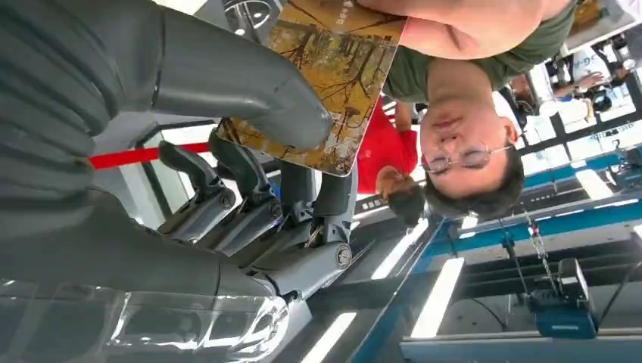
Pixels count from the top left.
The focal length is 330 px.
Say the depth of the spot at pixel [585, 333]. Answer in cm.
170 cm
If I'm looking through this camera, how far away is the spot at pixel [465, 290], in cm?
321 cm
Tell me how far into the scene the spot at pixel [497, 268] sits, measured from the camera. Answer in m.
3.24 m
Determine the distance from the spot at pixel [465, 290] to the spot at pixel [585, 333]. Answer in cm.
153 cm
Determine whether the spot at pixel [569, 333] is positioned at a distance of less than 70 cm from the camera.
no
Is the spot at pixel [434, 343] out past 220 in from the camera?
no
